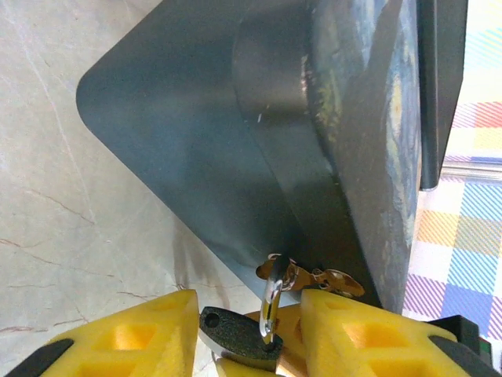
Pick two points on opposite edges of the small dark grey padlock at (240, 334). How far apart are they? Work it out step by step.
Real size ≈ 1.6 cm
Edge pixels: (232, 358), (246, 317)
Size in the image = √((246 − 232)² + (358 − 317)²) = 43 px
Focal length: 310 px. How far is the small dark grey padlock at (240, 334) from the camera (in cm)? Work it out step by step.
Depth = focal length × real size / size in the image = 310 × 1.6 / 43 = 11.5 cm
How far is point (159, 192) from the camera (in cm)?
12.5
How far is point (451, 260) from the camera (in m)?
0.741
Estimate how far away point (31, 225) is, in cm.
9.7
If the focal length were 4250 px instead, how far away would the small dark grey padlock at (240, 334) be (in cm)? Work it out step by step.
Depth = focal length × real size / size in the image = 4250 × 1.6 / 43 = 158.1 cm
